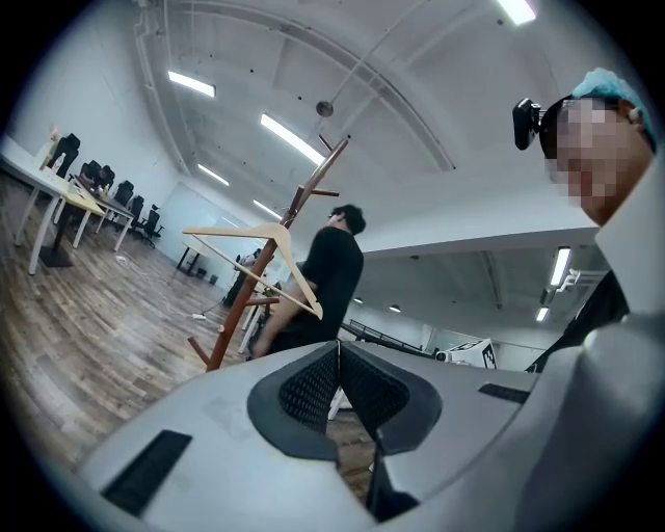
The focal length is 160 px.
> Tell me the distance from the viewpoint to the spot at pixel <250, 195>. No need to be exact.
Its depth is about 5.21 meters.
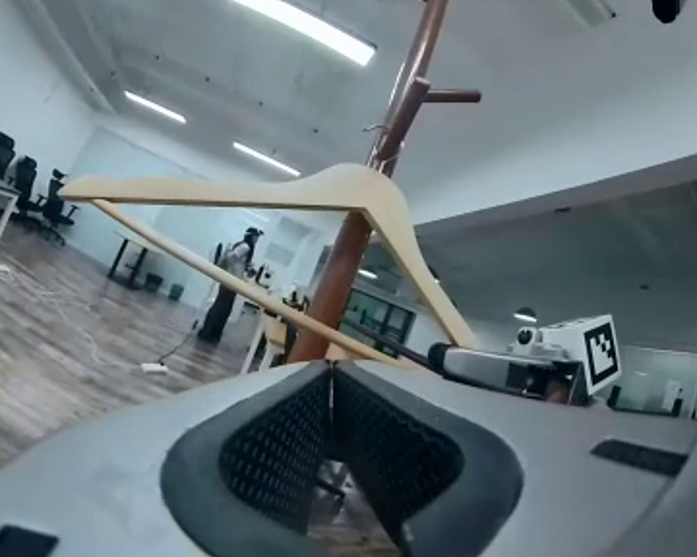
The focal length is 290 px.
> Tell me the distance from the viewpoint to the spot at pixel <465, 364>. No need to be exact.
Its depth is about 0.25 meters.
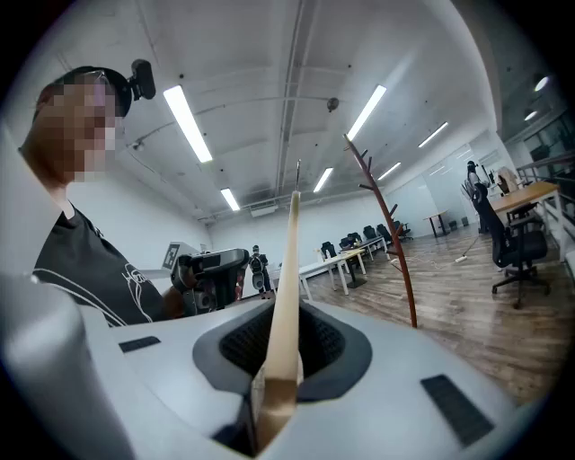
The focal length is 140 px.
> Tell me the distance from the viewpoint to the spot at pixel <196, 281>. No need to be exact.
Its depth is about 0.21 meters.
